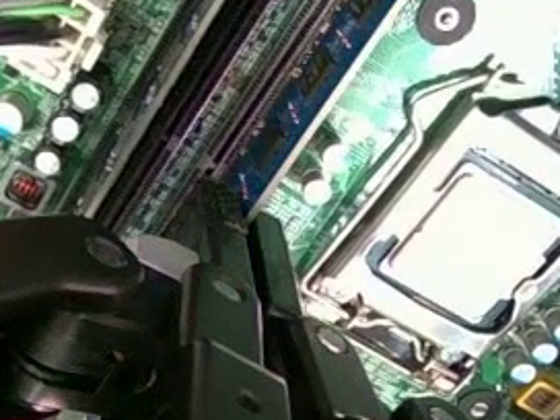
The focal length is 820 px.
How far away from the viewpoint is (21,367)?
107 millimetres

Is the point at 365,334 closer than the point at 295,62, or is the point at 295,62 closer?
the point at 295,62

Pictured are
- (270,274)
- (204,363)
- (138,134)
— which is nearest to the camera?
(204,363)

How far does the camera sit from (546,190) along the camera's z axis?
19.4cm

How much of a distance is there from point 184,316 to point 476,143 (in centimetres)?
9.8

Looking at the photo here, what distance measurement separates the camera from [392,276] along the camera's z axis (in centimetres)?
20.1

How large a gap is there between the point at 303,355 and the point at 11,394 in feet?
0.15

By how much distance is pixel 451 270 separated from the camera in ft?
0.66

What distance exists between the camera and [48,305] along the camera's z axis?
0.10 meters

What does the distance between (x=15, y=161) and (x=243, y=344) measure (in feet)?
0.30

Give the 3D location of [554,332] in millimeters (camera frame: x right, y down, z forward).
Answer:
(67, 30, 208)

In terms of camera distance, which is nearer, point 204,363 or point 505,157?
point 204,363

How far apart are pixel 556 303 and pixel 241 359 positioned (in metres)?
0.13

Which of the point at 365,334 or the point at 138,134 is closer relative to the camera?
the point at 138,134

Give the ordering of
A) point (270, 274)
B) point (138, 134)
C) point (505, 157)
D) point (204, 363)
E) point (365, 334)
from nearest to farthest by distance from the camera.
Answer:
1. point (204, 363)
2. point (270, 274)
3. point (138, 134)
4. point (505, 157)
5. point (365, 334)

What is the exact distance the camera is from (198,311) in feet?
0.37

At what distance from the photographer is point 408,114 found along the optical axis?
188 millimetres

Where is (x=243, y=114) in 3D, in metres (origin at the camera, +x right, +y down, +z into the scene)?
(-0.008, -0.021, 0.182)

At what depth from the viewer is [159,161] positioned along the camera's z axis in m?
0.18

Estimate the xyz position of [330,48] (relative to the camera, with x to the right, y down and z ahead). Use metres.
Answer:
(0.010, -0.034, 0.178)

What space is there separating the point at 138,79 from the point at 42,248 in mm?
74

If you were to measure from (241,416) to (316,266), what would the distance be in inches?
4.37

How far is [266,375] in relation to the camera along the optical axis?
103 millimetres
